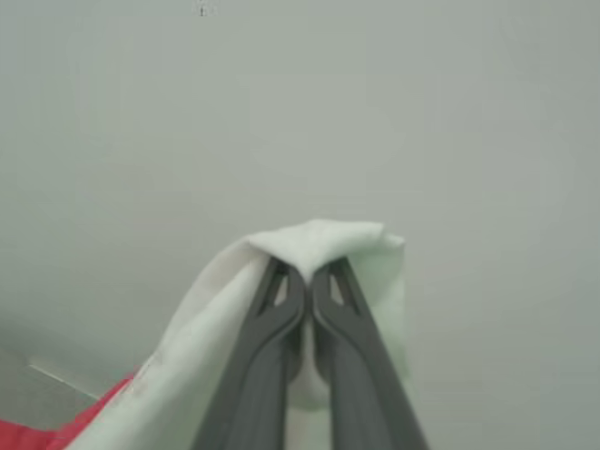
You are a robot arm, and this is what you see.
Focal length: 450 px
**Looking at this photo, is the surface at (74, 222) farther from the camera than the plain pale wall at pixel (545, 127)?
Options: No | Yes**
Yes

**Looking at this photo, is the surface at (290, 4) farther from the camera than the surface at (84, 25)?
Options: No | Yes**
No

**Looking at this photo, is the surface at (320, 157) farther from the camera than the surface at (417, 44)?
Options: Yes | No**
Yes

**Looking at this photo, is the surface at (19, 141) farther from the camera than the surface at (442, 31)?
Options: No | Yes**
Yes

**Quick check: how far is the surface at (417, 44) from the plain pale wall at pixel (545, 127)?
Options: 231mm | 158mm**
158mm

